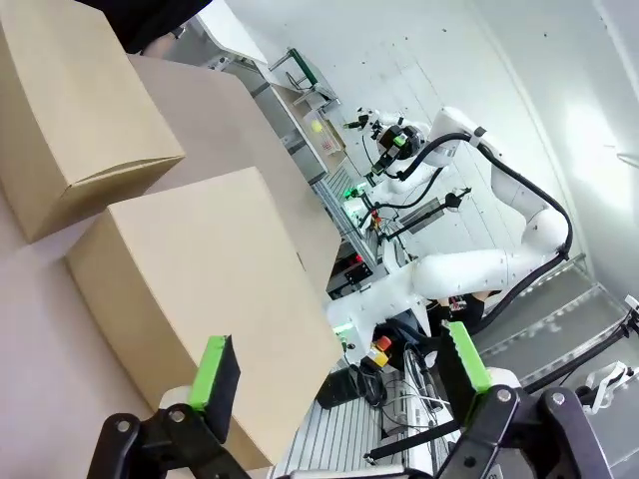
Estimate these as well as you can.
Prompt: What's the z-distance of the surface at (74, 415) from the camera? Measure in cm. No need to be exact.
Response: The surface at (74, 415) appears at a camera distance of 21cm.

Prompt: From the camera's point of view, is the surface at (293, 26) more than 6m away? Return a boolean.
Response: false

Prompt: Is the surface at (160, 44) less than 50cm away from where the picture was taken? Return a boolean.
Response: false

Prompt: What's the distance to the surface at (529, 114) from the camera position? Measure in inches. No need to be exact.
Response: Seen from the camera, the surface at (529, 114) lies at a depth of 106in.

